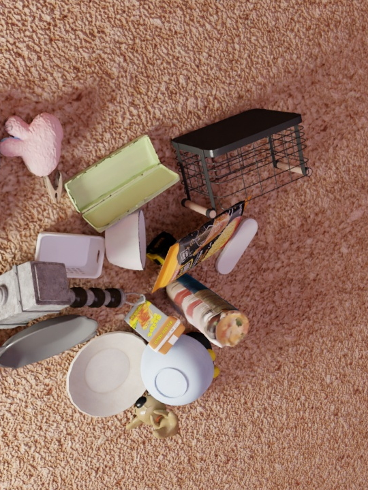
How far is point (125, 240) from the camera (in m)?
1.133
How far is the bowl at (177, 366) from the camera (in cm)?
123.5
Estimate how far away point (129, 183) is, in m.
1.125
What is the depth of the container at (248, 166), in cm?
119.8
